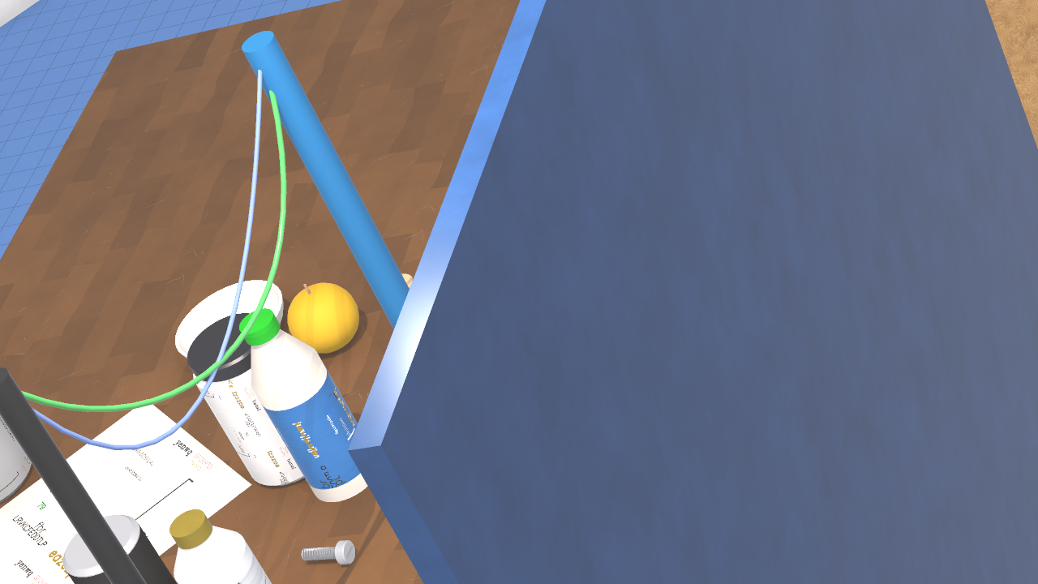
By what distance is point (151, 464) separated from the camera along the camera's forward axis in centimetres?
244.9

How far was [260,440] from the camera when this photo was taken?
231.1cm

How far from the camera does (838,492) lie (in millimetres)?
2159

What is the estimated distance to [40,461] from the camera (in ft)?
5.98

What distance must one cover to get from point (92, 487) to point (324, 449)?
290 millimetres

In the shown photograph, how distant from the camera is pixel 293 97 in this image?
2.04m

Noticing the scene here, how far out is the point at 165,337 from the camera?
8.538 ft

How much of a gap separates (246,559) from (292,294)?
0.47 m

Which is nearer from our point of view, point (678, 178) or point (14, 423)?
point (14, 423)

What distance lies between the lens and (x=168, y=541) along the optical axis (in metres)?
2.35

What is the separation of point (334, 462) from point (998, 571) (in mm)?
648

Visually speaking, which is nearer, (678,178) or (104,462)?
(678,178)

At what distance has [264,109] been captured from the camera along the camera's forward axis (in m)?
2.87

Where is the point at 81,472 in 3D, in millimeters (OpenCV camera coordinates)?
(-387, 159, 2481)

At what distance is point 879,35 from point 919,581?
0.49 m

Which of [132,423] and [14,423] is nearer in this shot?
[14,423]

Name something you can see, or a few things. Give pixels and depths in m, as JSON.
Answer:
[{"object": "bolt", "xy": [336, 552], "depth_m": 2.221}]

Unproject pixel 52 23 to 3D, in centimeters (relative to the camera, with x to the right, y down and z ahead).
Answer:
(-80.2, -46.0, 482.3)
